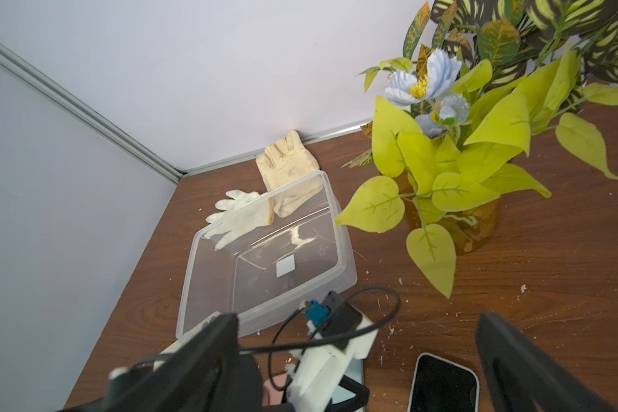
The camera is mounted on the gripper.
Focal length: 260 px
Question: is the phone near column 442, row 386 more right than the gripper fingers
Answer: yes

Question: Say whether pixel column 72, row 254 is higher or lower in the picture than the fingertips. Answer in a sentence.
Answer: In the picture, pixel column 72, row 254 appears higher than the fingertips.

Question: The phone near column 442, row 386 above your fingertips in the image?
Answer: No.

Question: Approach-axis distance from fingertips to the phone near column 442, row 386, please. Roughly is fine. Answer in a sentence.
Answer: The forward distance from the fingertips along the tool axis to the phone near column 442, row 386 is 12 centimeters.

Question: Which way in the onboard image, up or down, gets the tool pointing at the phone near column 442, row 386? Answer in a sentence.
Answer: To aim directly at the phone near column 442, row 386, the end effector must shift, in its own camera frame, down.

